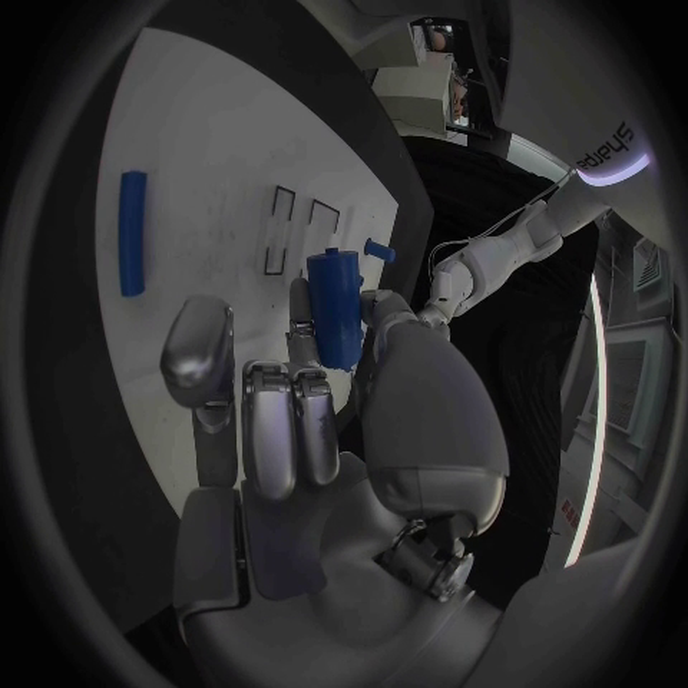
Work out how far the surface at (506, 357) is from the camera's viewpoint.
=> Close to 77.9 cm.
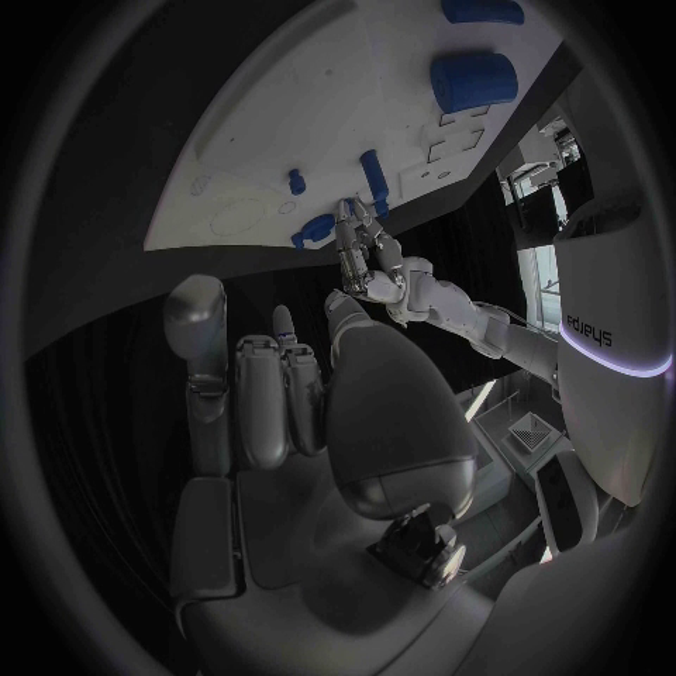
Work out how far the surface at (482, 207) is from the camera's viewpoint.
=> Close to 104.4 cm.
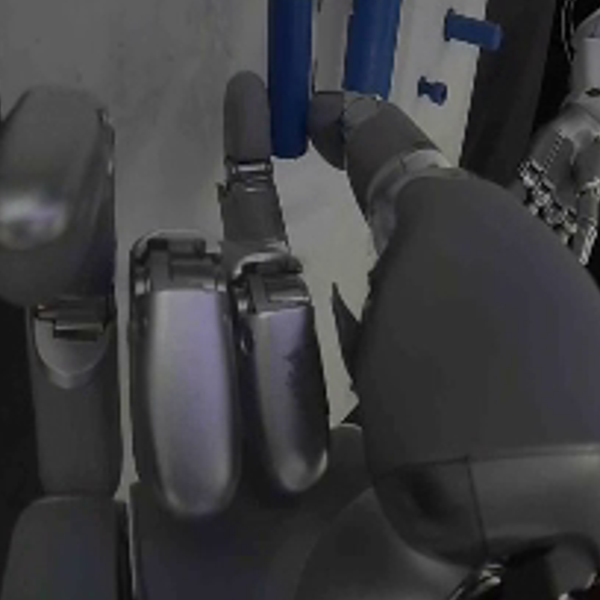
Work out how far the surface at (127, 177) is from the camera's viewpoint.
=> Close to 14.0 cm.
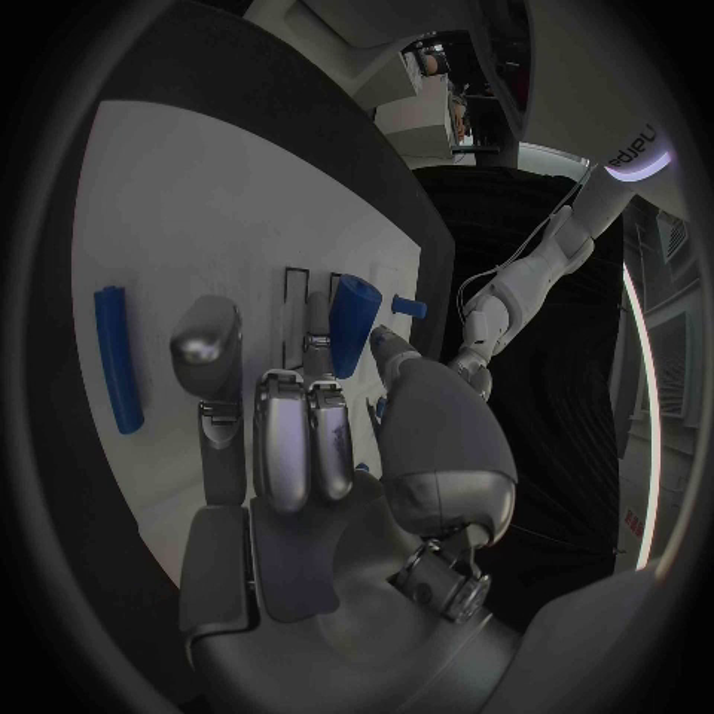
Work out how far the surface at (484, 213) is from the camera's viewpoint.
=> Close to 103.6 cm.
